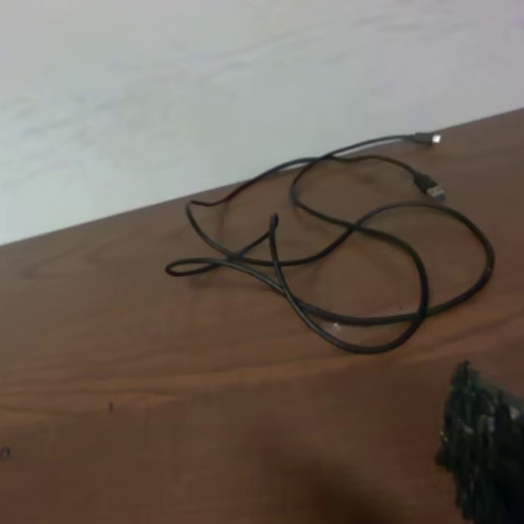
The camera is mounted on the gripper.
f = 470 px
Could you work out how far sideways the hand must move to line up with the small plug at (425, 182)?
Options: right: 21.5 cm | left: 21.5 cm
right: 21.5 cm
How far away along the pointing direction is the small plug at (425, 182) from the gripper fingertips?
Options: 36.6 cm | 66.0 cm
36.6 cm
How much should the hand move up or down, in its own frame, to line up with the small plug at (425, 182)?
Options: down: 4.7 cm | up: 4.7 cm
down: 4.7 cm
